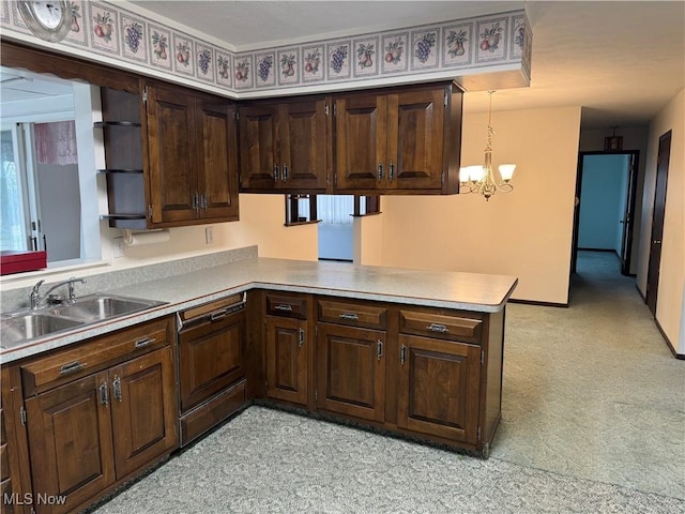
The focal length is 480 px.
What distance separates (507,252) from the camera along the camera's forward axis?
20.0 ft

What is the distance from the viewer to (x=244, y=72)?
334 centimetres

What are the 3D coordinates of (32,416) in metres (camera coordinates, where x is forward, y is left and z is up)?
(1.90, 1.22, -0.63)

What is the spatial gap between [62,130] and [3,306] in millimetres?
2163

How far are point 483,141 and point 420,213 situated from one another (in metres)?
1.27

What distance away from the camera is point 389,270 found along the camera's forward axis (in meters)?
3.46

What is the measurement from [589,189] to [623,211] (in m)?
1.12

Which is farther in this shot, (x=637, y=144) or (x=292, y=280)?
(x=637, y=144)

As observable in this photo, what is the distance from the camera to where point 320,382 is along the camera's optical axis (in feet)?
9.84

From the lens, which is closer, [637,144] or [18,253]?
[18,253]

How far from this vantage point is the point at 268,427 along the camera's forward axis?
9.76 ft

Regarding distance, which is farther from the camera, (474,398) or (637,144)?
(637,144)

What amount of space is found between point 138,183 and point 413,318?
1733 mm

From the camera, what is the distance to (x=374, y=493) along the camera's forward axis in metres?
2.34

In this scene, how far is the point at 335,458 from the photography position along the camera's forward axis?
2635 mm

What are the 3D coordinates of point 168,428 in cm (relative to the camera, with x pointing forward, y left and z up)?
(255, 92, -91)

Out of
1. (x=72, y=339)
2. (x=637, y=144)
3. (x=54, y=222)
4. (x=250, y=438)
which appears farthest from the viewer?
(x=637, y=144)

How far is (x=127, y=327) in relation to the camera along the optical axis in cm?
227

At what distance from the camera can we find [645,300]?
19.9 feet

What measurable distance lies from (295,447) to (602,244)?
10.3 metres

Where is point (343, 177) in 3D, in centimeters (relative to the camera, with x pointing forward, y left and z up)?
(318, 0, 53)

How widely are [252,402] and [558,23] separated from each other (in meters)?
3.01

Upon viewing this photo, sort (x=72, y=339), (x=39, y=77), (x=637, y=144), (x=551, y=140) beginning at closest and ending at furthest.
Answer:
(x=72, y=339) < (x=39, y=77) < (x=551, y=140) < (x=637, y=144)
